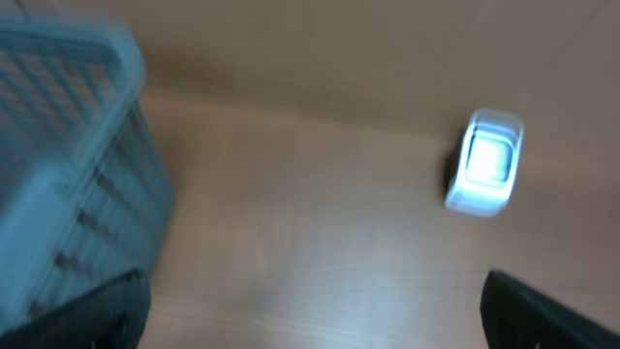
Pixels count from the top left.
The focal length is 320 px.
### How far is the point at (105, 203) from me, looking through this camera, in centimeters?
Approximately 28.7 cm

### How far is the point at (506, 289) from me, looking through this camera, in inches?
Approximately 3.2 in

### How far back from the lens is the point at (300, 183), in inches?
Approximately 20.9 in

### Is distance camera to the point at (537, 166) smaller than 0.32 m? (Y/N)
N

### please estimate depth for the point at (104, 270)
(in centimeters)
Approximately 31.0 cm

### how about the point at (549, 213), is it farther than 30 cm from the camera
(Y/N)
Y

